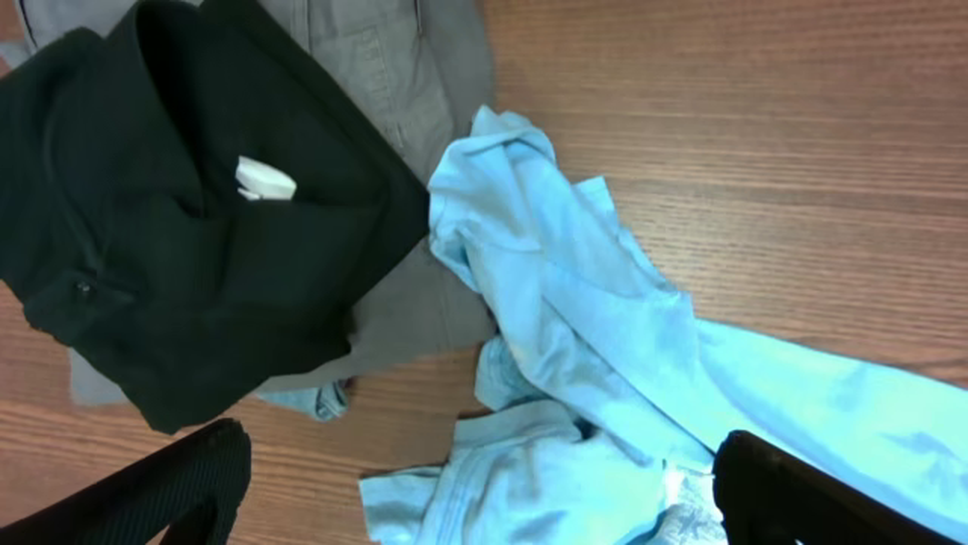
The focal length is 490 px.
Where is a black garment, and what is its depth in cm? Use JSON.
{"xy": [197, 285], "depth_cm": 25.1}
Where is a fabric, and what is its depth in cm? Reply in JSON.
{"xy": [415, 77], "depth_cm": 27.3}
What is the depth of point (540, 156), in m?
0.29
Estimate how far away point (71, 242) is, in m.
0.24
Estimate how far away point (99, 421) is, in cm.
37.3
